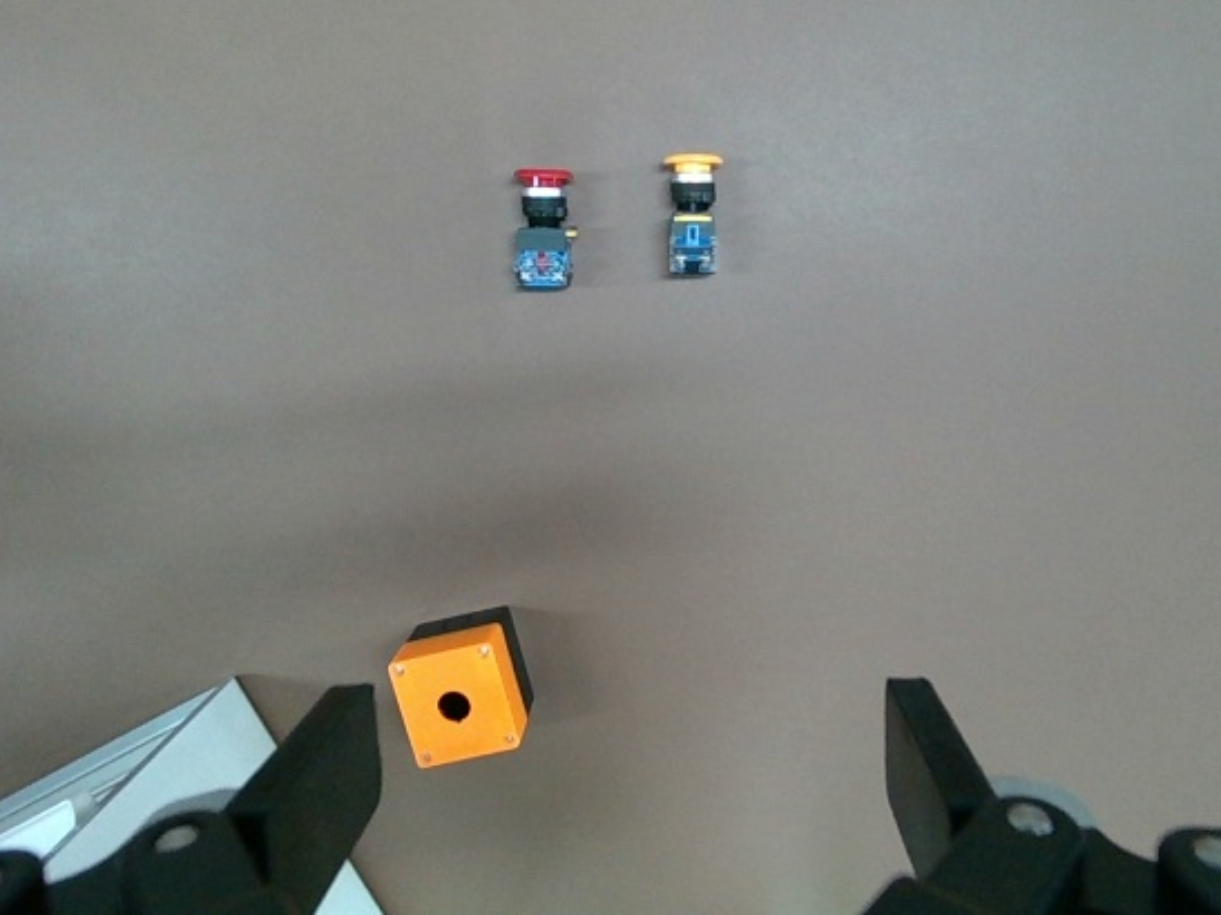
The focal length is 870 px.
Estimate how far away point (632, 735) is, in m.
0.652
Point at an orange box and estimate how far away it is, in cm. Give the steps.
Location: (456, 675)
Opposite edges: (445, 618), (479, 755)
Size in the image = √((479 - 445)² + (755 - 618)²) = 141 px
Real size ≈ 9.8 cm
Depth = focal length × real size / size in the image = 870 × 9.8 / 141 = 60.5 cm
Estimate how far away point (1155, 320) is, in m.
0.606
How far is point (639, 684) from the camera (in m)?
0.645
